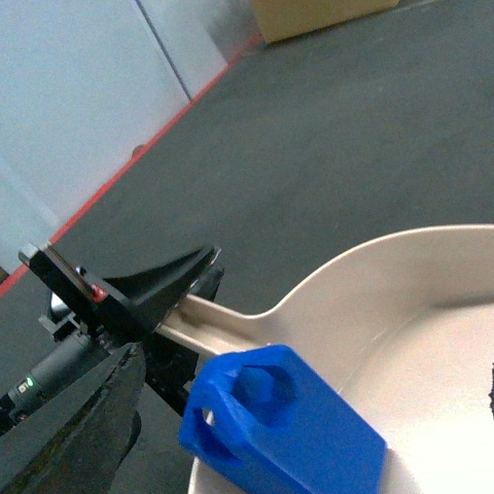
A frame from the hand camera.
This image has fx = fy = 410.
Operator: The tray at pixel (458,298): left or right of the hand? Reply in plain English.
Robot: To bring the tool in line with the tray at pixel (458,298), nudge it right.
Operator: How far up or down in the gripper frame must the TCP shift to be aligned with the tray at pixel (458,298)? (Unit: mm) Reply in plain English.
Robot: The gripper's vertical error to the tray at pixel (458,298), expressed in its own frame, is 65 millimetres down.
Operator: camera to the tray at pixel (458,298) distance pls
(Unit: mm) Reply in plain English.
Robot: The distance from the camera to the tray at pixel (458,298) is 230 millimetres.
